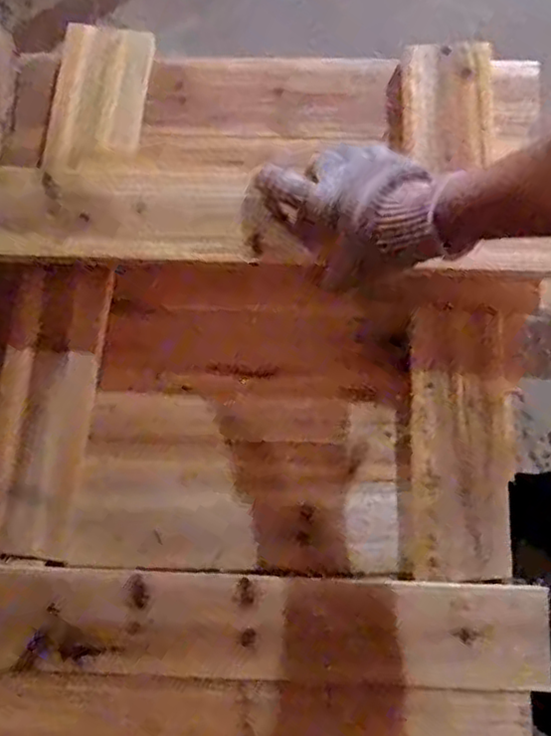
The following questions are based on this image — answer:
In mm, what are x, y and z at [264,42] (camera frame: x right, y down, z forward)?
(-27, -727, 1567)

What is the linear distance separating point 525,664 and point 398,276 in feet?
1.159

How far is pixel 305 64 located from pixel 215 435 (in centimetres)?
39.0

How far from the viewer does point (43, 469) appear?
60.9 cm

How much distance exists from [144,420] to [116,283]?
13.0cm

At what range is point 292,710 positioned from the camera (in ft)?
1.796

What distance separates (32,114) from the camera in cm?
66.1

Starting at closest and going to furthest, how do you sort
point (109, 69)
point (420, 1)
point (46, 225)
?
point (46, 225), point (109, 69), point (420, 1)

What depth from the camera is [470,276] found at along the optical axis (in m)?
0.629

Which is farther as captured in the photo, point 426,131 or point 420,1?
point 420,1

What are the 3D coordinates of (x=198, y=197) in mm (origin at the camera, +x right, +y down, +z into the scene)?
(-70, -151, 615)

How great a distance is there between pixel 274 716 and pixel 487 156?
0.560m

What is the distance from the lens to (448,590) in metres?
0.567

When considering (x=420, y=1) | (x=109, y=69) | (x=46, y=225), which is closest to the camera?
(x=46, y=225)

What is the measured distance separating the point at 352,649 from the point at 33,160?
1.759ft

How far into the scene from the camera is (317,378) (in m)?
0.635

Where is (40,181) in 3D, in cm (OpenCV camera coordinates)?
(-20.7, -16.2, 59.9)

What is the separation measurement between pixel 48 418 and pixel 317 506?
0.262 m

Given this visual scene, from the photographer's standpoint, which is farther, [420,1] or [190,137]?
[420,1]

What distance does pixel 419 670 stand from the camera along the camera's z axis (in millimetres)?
549

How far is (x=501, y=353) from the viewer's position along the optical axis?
25.54 inches

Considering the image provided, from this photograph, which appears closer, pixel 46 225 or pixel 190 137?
pixel 46 225

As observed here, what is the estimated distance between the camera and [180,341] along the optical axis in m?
0.636
